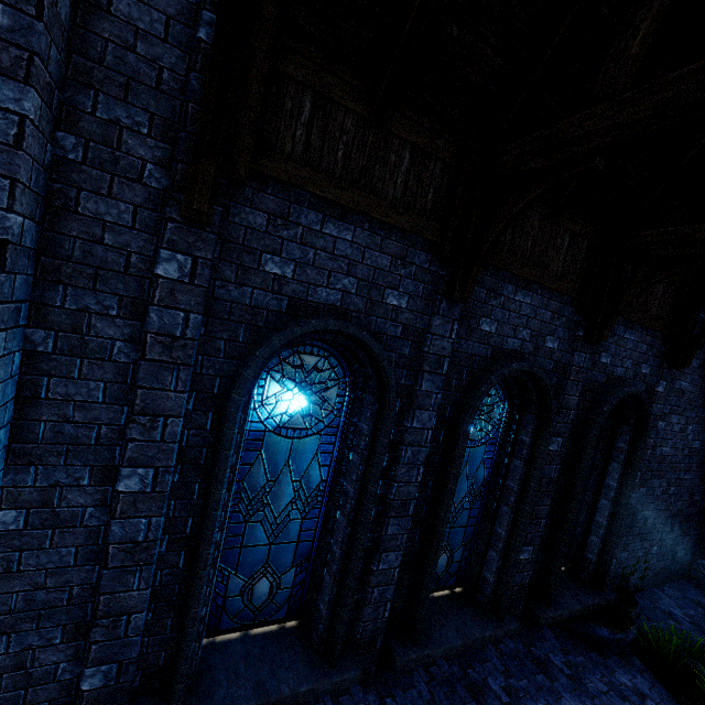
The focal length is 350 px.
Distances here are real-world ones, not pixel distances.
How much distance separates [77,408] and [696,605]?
13131 millimetres

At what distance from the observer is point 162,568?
3.47 meters

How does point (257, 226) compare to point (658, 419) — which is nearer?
point (257, 226)

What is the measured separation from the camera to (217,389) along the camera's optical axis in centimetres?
343

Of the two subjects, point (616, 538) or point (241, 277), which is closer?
point (241, 277)

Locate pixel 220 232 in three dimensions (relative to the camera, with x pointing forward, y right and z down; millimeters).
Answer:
(3223, -1203, -1093)

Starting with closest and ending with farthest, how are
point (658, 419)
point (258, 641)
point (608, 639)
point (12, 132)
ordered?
point (12, 132) < point (258, 641) < point (608, 639) < point (658, 419)

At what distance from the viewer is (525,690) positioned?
5.24 meters

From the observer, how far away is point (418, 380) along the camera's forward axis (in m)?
4.43

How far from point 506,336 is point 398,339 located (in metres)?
1.84

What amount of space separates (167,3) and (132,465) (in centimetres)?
382

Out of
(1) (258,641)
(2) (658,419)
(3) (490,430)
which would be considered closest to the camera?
(1) (258,641)

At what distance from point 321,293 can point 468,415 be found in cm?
254

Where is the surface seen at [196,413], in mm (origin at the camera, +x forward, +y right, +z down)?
(3379, -1494, 586)

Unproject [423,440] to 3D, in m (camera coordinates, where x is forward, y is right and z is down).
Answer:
(4.60, 0.93, 1.14)

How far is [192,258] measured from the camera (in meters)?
3.09

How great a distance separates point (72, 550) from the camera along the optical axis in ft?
10.2

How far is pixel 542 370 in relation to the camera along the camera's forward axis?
555cm

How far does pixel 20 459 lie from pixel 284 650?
12.0 ft

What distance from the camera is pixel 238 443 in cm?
354

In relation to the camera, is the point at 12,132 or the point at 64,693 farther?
the point at 64,693

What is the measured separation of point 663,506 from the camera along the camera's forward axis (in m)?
8.28

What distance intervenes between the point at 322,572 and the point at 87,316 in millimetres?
4063
